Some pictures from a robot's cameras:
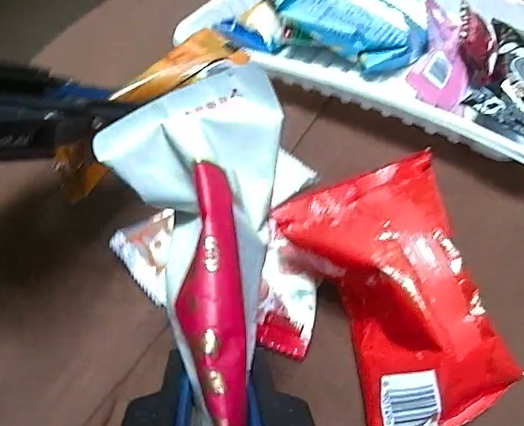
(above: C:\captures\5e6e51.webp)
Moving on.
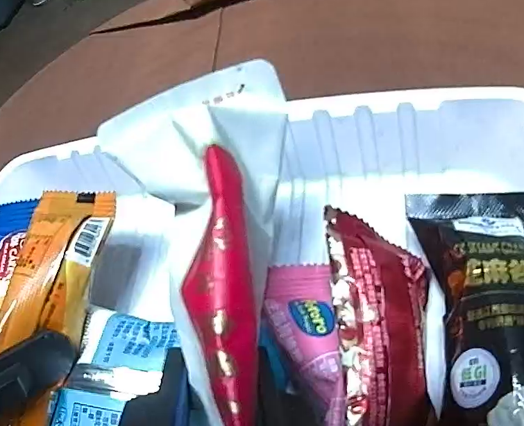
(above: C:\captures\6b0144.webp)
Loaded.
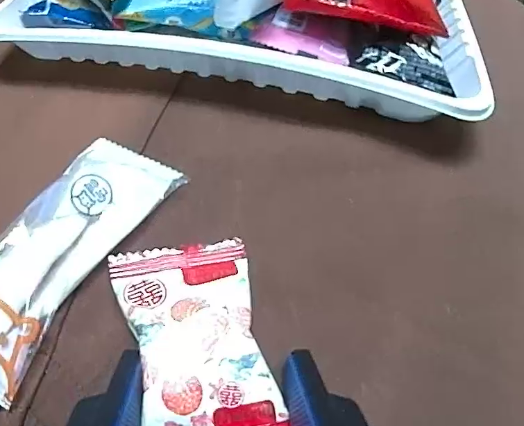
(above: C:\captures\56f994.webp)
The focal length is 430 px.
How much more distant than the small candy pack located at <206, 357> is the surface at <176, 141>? 62 millimeters
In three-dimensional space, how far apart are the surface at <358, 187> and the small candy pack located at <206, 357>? 89 millimeters
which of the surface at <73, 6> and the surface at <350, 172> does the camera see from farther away the surface at <73, 6>
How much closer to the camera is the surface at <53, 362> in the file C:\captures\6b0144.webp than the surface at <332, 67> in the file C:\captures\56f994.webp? 35 millimeters
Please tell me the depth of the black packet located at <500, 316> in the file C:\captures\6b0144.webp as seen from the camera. 94 millimeters
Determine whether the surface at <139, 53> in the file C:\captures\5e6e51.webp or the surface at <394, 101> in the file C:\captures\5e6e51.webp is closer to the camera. the surface at <394, 101> in the file C:\captures\5e6e51.webp
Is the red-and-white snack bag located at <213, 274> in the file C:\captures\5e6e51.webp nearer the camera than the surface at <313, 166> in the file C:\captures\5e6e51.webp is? yes
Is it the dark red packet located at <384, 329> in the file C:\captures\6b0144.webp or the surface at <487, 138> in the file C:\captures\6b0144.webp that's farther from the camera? the surface at <487, 138> in the file C:\captures\6b0144.webp
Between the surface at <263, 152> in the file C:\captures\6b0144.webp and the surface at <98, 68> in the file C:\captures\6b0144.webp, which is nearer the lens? the surface at <263, 152> in the file C:\captures\6b0144.webp
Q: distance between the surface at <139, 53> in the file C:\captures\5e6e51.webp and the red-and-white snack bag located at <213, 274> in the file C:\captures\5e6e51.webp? 288 millimeters
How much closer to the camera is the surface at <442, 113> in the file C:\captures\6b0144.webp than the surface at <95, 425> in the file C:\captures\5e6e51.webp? 28 millimeters
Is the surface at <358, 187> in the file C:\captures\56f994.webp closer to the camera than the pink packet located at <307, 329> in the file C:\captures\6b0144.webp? no
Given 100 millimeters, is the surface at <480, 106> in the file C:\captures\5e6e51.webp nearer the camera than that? no
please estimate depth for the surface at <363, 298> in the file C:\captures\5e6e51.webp 156 millimeters
